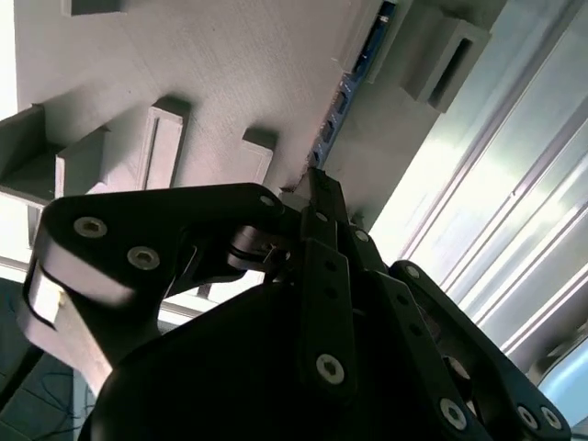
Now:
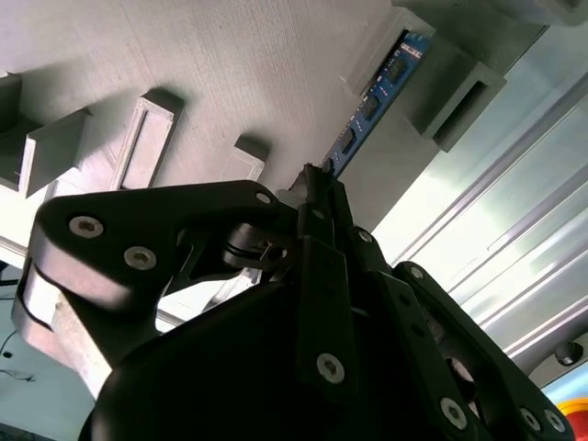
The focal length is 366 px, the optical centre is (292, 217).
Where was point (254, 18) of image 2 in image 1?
[243, 16]
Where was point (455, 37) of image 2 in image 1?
[435, 0]
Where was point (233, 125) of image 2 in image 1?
[239, 120]
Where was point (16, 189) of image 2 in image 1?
hidden
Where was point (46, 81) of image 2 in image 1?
[65, 106]
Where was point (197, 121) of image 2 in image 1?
[205, 121]
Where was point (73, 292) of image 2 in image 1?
on the gripper
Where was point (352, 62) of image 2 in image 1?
[340, 41]
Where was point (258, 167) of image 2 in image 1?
[267, 156]
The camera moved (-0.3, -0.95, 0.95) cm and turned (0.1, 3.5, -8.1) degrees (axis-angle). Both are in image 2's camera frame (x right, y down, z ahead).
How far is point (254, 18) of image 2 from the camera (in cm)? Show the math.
Match in image 1: (243, 16)
Lens distortion: small
Corrected for the turn = (243, 16) rotated by (-0.1, -3.5, 8.1) degrees = (249, 9)
Parallax in y = 9 − 18 = -9 px, too small to triangulate
Depth ≈ 15.4 cm
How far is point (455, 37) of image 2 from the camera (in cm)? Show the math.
Match in image 1: (435, 0)
Lens distortion: small
Corrected for the turn = (435, 0) rotated by (-0.1, -3.5, 8.1) degrees = (438, 26)
Parallax in x = 438 − 455 = -17 px
Pixels from centre = 438 − 292 = 146 px
Depth = (focal length × move right − pixels from centre × move ahead) ÷ parallax = (366 × (-0.3) − 146 × 0.95) ÷ (-17) = (-109.8 − 138.7) ÷ (-17) = -248.5 ÷ (-17) = 14.6 cm
